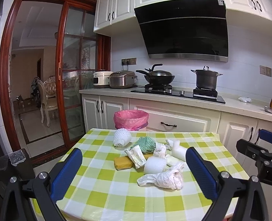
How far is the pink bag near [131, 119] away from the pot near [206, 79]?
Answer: Estimated: 0.678 metres.
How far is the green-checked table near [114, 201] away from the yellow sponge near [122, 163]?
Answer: Estimated: 0.160 metres.
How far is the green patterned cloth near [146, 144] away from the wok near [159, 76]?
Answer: Estimated: 0.744 metres.
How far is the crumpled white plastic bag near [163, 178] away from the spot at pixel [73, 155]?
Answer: Estimated: 0.316 metres.
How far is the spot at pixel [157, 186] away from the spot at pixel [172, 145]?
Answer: Estimated: 0.234 metres.
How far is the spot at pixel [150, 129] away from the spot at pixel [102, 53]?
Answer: Estimated: 1.461 metres.
